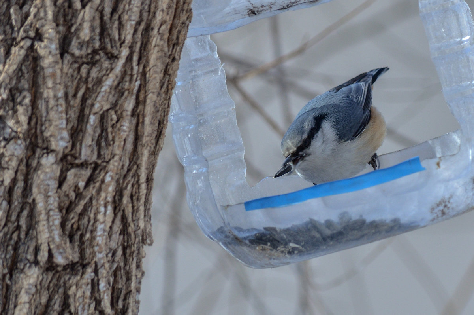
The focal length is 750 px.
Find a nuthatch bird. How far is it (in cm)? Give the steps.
Location: (336, 133)
Endpoints: (277, 177), (388, 68)
Apparent size = sqrt((388 - 277)^2 + (177 - 68)^2) = 156 px
Physical size ≈ 12.7 cm
Depth = focal length * physical size / apparent size = 750 * 12.7 / 156 = 61.1 cm
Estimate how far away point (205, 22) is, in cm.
52.2
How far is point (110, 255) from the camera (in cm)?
44.2
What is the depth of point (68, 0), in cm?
42.8
